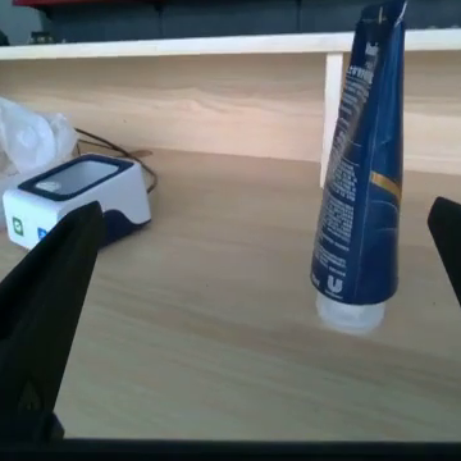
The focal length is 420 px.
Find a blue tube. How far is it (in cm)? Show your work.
Pixel: (359, 219)
Endpoints: (330, 163), (402, 167)
Size in pixels = sqrt((402 - 330)**2 + (167 - 163)**2) = 72 px
True size ~ 4.0 cm
Distance from the camera = focal length * true size / size in pixels = 420 * 4.0 / 72 = 23.3 cm
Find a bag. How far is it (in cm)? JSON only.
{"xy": [8, 141], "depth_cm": 59.9}
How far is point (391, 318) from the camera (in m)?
0.285
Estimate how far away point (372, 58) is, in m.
0.190
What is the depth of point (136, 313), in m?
0.309
